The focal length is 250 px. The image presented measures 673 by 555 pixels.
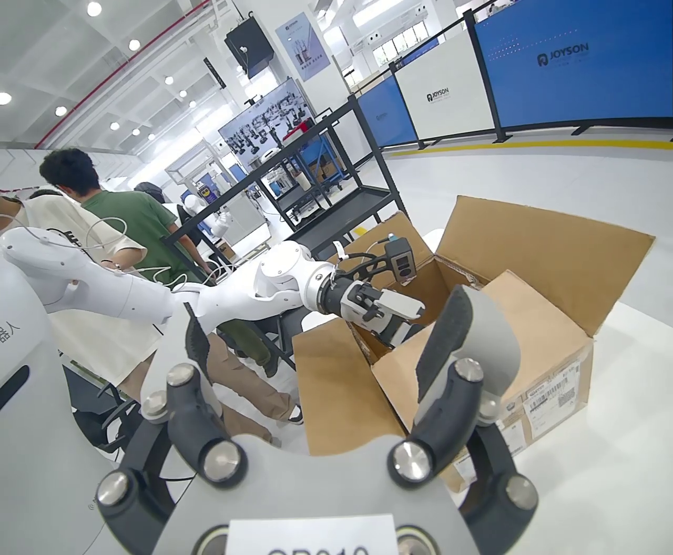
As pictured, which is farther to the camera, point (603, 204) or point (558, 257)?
point (603, 204)

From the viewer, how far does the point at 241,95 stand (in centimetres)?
403.8

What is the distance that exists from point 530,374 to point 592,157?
2.139m

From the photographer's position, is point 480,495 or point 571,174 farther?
point 571,174

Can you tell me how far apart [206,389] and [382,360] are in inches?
13.39

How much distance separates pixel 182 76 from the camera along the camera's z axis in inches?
163.83

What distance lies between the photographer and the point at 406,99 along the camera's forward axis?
2813mm

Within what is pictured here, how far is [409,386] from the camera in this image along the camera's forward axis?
0.344 meters

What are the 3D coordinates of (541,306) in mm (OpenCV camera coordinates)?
(263, 33, 317)

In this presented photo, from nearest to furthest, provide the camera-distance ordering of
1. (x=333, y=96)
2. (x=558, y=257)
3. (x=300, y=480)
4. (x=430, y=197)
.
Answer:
(x=300, y=480) → (x=558, y=257) → (x=430, y=197) → (x=333, y=96)

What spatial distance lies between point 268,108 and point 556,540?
3.738 metres

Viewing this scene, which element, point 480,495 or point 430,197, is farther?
point 430,197

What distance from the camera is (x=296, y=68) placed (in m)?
3.281

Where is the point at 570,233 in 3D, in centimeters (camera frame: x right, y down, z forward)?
(28.4, -5.7, 29.4)

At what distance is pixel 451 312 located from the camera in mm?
93

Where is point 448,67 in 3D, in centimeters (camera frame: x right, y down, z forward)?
(105.7, -197.3, 221.1)

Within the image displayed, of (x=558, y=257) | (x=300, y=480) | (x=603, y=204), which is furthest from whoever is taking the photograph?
(x=603, y=204)

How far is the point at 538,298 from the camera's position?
32.4 centimetres

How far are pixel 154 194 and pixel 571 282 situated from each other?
6.358 ft

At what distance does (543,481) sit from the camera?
32.1 cm

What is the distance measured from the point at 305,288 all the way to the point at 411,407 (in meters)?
0.210

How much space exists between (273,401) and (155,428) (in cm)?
128.0

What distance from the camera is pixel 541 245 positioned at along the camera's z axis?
1.067 ft
